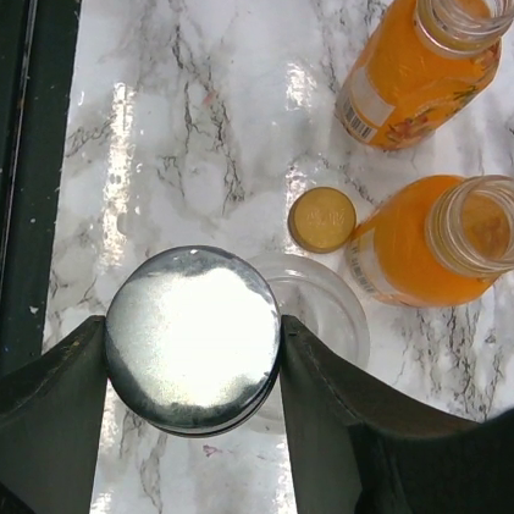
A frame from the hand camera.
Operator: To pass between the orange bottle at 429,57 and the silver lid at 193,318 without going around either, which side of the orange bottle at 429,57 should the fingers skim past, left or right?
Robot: Left
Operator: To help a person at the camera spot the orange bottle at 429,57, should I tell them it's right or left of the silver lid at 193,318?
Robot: Right
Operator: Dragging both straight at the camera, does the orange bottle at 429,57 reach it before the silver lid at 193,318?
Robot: No
